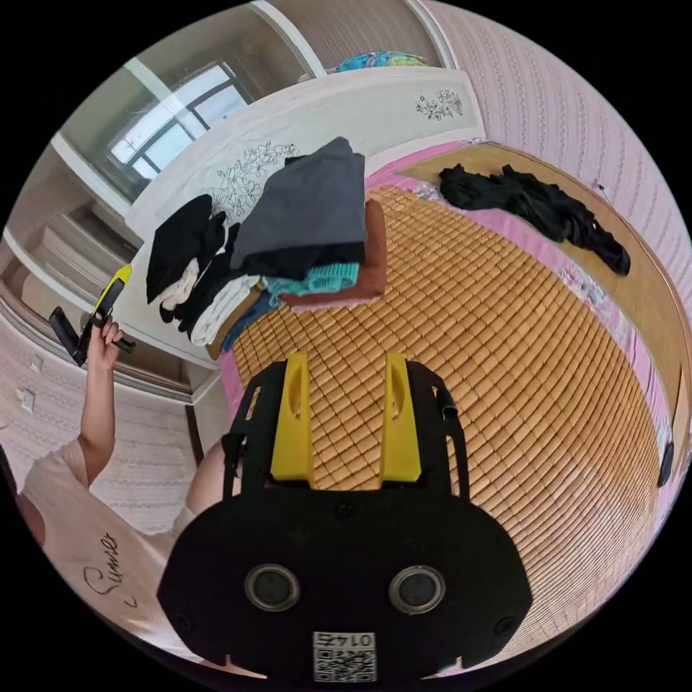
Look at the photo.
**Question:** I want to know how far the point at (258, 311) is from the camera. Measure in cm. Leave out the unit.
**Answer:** 51.8

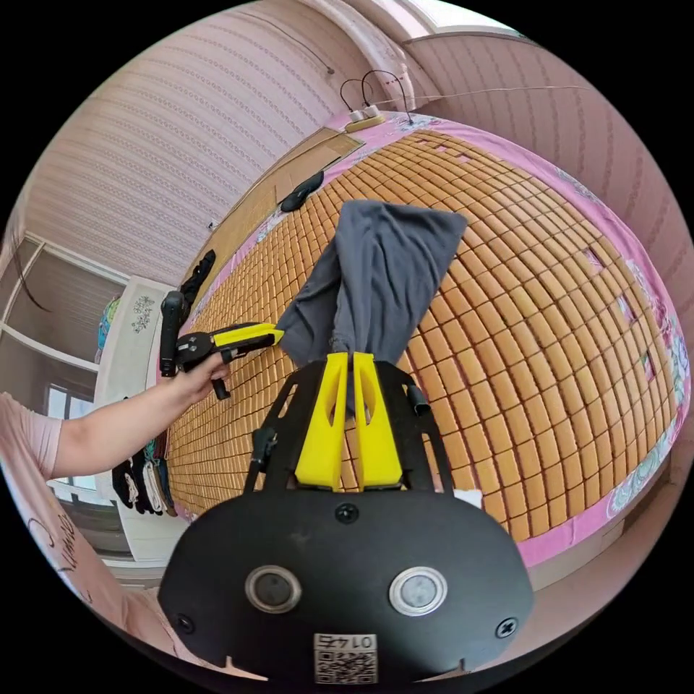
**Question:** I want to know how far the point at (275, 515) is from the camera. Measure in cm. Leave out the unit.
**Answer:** 4.2

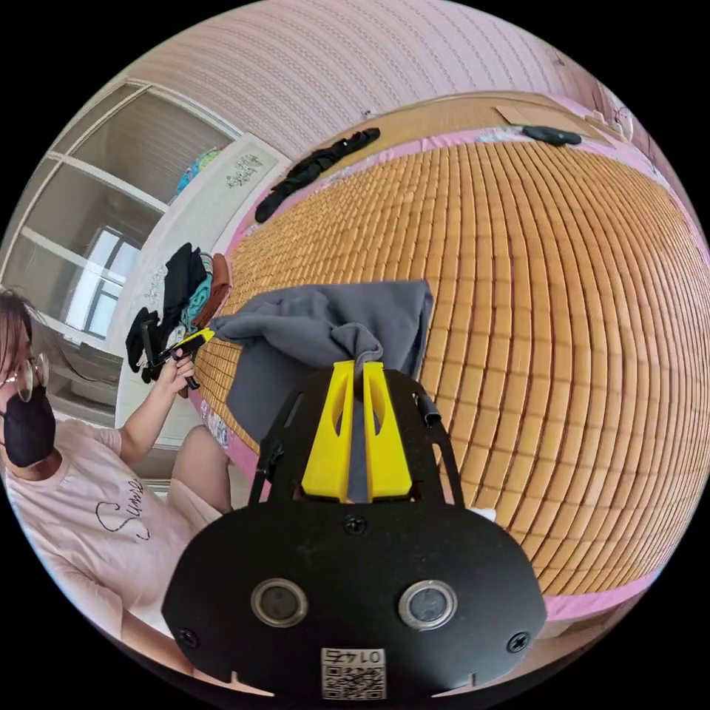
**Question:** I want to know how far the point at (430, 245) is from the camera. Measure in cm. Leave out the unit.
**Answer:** 28.2

